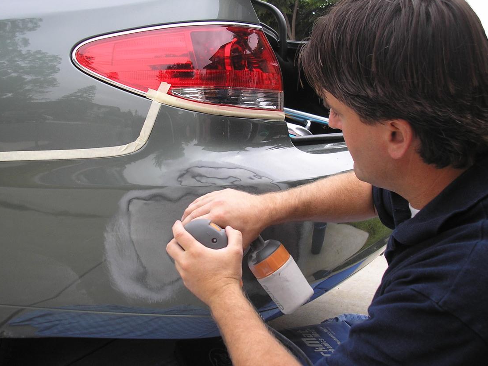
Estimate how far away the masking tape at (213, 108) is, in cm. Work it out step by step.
Endpoints: (148, 89), (278, 121)
True size ≈ 31.7 cm
Apparent size = √((278 - 148)² + (121 - 89)²) = 134 px
Focal length ≈ 490 px
Depth = focal length × true size / apparent size = 490 × 31.7 / 134 = 115.9 cm
